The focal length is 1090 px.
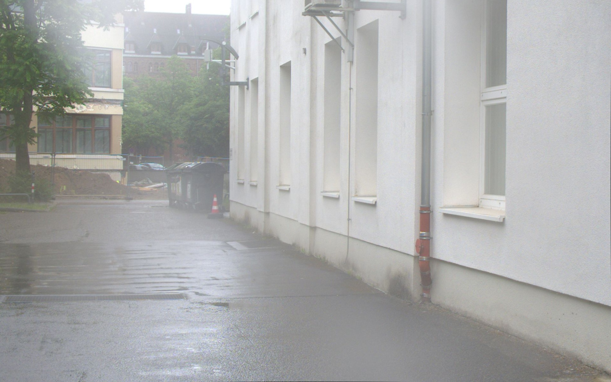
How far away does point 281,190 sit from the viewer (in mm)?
21375

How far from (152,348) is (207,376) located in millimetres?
1349

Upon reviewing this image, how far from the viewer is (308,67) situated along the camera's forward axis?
18.4 m

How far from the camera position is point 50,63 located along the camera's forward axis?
35606 mm

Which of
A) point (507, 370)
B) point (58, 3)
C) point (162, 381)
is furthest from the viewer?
point (58, 3)

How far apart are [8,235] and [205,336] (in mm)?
13263

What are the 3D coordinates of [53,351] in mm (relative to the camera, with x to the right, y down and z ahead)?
(-2030, 1328, 8844)

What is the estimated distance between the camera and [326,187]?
17.1 meters

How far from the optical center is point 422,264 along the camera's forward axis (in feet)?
39.6

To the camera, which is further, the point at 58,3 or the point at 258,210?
the point at 58,3

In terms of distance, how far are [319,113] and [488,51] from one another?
5.97 metres

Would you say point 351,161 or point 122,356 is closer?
point 122,356

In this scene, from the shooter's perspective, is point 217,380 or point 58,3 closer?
point 217,380

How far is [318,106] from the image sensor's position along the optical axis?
1724cm

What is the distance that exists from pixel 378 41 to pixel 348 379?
7542 mm

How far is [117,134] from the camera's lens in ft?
229

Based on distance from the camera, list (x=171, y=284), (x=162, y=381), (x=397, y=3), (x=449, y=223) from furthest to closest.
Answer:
(x=171, y=284) → (x=397, y=3) → (x=449, y=223) → (x=162, y=381)

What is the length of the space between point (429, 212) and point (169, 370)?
15.1ft

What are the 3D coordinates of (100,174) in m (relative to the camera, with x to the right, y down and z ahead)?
(-10.72, -0.64, 57.63)

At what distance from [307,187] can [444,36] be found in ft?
23.8

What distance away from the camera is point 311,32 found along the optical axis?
58.5 feet

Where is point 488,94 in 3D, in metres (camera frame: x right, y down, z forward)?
(1.95, -0.97, 11.51)

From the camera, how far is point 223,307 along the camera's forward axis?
12.0m
